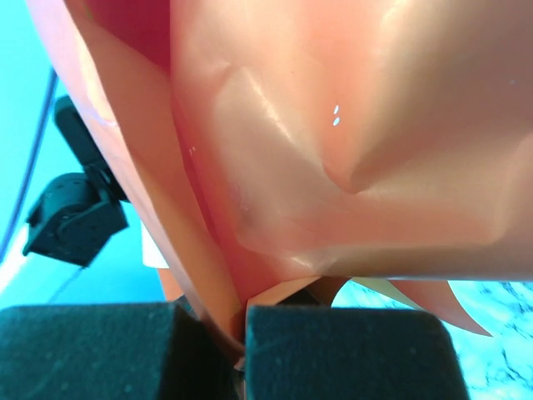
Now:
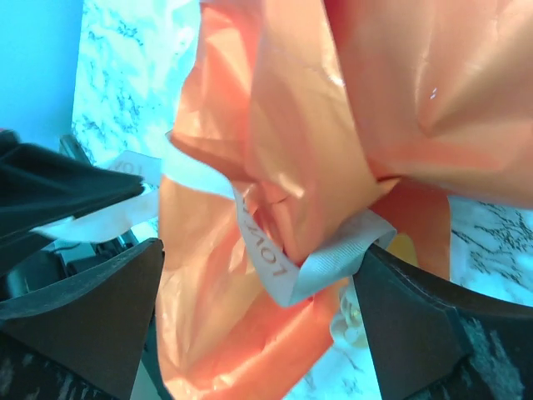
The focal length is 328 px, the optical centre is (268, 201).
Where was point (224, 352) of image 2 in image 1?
out of view
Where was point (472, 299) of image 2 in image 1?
on the gripper
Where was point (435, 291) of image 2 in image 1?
on the gripper
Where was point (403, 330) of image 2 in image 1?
on the gripper
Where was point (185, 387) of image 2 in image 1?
out of view
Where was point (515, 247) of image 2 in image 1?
out of view
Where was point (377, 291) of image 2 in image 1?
on the gripper
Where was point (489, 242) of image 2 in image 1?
out of view
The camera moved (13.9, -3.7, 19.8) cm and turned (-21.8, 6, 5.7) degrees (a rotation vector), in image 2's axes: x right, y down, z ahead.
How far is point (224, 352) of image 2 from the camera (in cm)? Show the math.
Same point in image 1: out of view, so can't triangulate
Depth ≈ 23.6 cm
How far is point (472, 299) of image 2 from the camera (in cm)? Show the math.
Same point in image 1: it moves with the camera, so can't triangulate
Depth ≈ 7.7 cm
